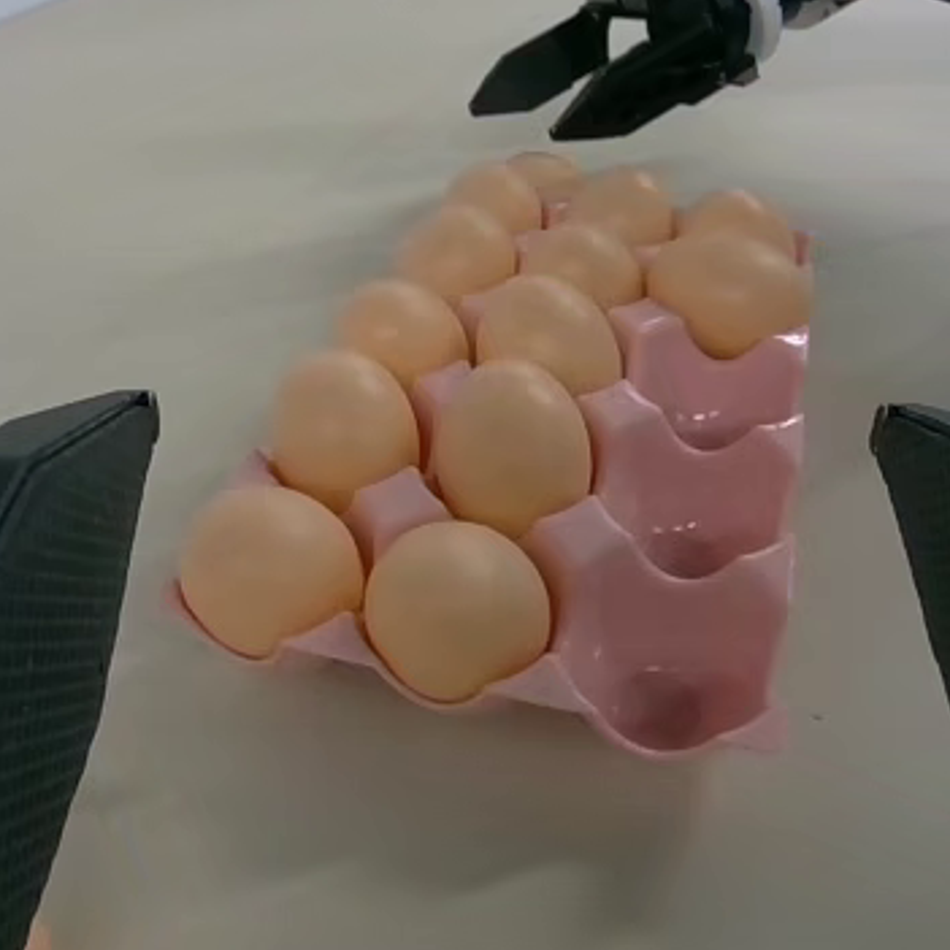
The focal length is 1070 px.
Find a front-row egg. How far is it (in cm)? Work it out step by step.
Pixel: (510, 461)
Opposite edges: (465, 377), (546, 512)
Size in pixels = sqrt((546 - 465)^2 + (512 - 377)^2) = 157 px
Physical size: about 3.9 cm
Distance = focal length * physical size / size in pixels = 1070 * 3.9 / 157 = 26.6 cm
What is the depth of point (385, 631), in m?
0.220
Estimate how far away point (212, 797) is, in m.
0.216
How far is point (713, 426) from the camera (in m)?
0.282
